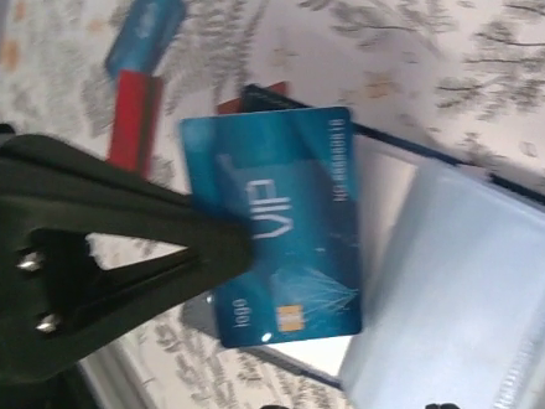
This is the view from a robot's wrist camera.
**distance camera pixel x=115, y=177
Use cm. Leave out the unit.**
18.0

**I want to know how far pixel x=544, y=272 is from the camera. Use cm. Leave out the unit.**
14.3

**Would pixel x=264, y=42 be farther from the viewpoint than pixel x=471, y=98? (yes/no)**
Yes.

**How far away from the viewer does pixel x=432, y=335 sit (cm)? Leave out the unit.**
17.0

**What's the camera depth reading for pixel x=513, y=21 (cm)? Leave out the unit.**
17.0

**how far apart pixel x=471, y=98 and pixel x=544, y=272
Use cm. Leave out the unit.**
6.8

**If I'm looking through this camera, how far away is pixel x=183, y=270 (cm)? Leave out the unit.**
17.9

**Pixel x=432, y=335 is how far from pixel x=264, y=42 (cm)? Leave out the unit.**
16.2

